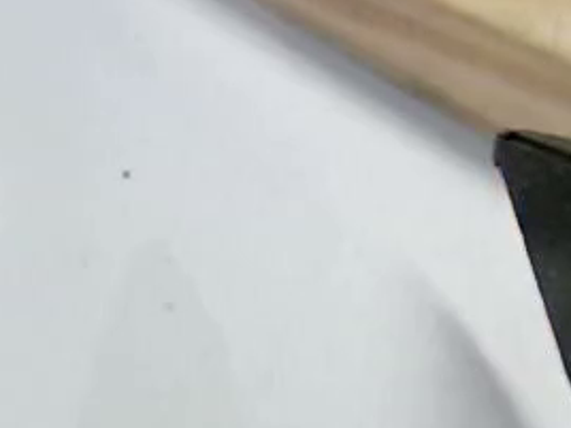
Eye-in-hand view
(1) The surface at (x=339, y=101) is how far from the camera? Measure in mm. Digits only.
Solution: 158
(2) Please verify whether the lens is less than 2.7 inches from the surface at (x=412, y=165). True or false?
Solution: False.
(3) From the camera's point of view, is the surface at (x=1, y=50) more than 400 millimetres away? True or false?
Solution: False.
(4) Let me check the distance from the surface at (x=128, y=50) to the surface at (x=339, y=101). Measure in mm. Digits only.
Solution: 60
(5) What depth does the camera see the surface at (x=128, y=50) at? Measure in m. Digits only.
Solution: 0.170
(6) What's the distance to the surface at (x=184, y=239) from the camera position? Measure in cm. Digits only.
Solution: 13.8
